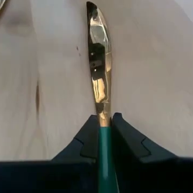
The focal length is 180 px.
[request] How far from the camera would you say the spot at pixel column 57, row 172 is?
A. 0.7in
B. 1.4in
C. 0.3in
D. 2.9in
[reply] B
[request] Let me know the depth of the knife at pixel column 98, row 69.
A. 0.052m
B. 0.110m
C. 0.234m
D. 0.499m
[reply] B
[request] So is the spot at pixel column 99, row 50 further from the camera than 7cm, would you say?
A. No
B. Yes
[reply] B
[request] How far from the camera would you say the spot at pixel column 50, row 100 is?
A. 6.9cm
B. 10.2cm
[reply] B
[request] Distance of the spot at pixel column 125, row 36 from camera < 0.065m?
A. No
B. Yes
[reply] A
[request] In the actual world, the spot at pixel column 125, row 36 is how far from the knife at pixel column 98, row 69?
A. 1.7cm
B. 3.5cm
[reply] B
